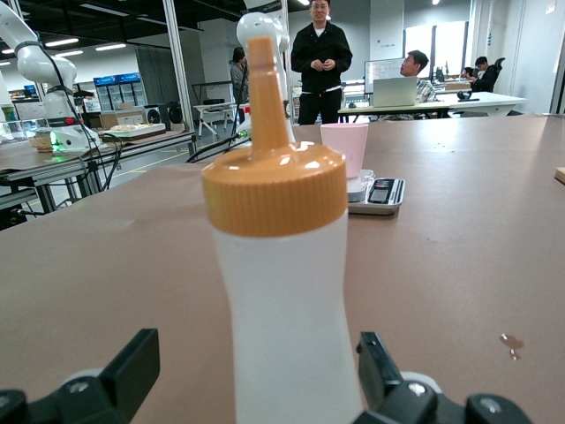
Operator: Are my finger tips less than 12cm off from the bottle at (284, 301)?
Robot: yes
